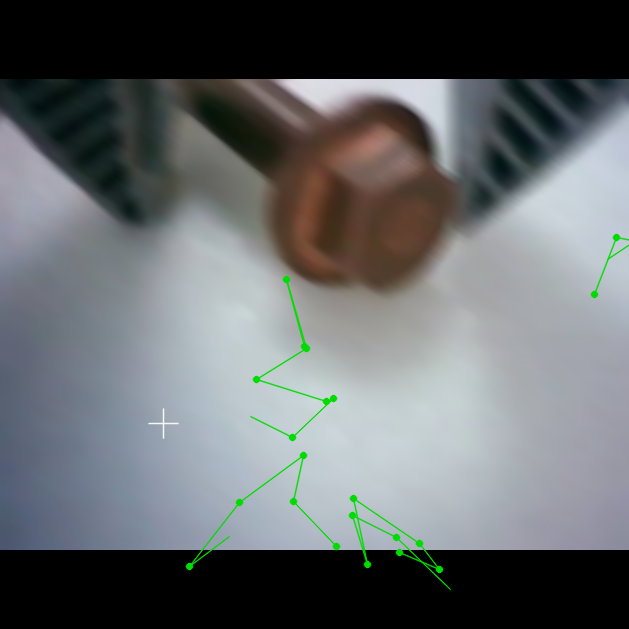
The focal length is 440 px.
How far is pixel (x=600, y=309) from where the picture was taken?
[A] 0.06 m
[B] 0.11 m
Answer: B
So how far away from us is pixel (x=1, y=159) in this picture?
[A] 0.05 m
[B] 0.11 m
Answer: B
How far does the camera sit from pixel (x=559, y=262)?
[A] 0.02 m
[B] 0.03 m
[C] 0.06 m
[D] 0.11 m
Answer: D
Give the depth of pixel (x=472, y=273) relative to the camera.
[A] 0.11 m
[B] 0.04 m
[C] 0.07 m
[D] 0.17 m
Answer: A
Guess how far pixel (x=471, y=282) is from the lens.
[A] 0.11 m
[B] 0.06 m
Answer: A
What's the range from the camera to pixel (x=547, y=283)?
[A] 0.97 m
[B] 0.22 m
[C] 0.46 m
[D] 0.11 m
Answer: D
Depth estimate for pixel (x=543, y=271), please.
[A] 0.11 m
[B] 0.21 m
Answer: A
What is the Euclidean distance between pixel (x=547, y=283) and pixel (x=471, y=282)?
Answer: 0.02 m
